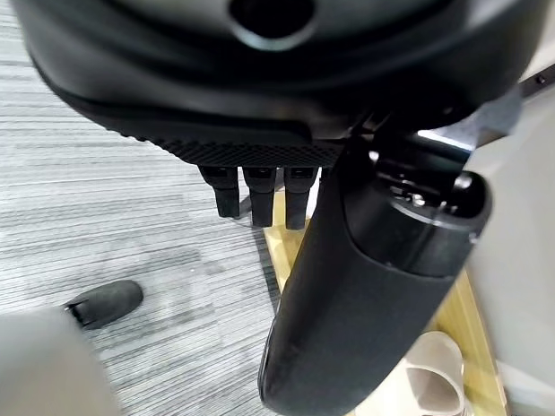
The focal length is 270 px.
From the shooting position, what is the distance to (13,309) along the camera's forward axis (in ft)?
1.456

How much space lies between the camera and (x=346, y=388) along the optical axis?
69mm

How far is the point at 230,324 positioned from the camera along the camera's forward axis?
0.579 m

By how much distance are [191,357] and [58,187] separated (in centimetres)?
39.7

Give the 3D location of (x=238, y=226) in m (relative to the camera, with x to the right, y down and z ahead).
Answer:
(-0.089, 0.042, 0.621)

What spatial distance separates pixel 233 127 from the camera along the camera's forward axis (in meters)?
0.055

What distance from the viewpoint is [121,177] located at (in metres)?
0.540

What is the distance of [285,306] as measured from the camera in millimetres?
74

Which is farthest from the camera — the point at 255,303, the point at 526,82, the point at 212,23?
the point at 255,303

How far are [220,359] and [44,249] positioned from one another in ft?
1.234

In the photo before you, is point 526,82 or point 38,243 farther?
point 38,243

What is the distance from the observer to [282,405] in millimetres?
77

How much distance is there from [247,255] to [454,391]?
0.431 meters

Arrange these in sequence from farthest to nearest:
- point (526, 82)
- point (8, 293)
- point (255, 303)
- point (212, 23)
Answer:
point (255, 303)
point (8, 293)
point (526, 82)
point (212, 23)

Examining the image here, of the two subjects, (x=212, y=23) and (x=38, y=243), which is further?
(x=38, y=243)

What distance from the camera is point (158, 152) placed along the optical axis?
0.573 metres

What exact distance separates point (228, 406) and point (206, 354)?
0.382ft

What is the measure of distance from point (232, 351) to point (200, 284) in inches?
6.27

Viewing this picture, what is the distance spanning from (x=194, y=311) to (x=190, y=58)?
22.87 inches

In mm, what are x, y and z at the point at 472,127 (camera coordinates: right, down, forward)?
(36, -15, 50)

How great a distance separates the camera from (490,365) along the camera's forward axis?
1.195 feet

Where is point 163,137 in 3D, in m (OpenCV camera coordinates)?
(-0.025, -0.016, 0.063)
